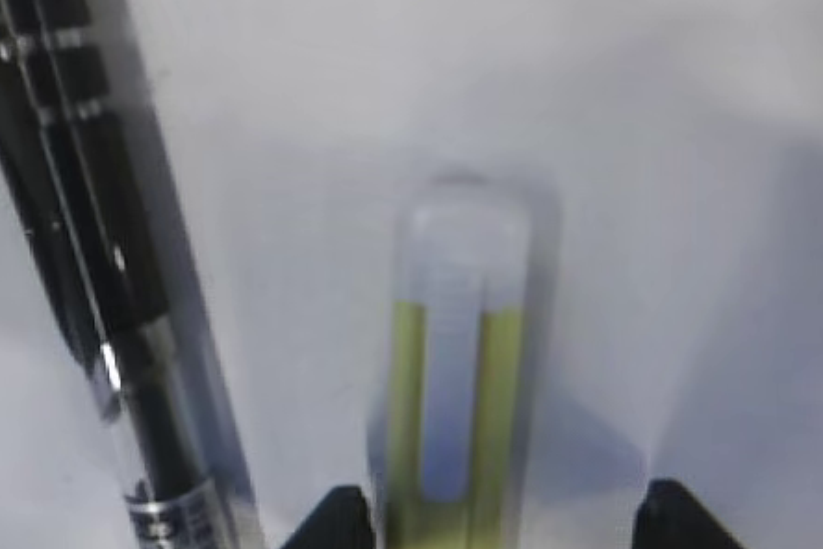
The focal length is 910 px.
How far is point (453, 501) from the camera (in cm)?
11.4
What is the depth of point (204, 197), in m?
0.11
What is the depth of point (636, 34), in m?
0.10
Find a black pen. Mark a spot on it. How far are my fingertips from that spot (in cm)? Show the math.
Where the fingertips would meet: at (497, 508), depth ≈ 12.1 cm
Black pen: at (26, 56), depth ≈ 10.0 cm
Forward = object depth - fingertip depth = 10.0 - 12.1 = -2.1 cm
Right of the fingertips ≈ -5.1 cm
Down from the fingertips ≈ -5.4 cm
Straight-line distance = sqrt(forward^2 + right^2 + down^2) = sqrt((-2.1)^2 + (-5.1)^2 + (-5.4)^2) = 7.7 cm
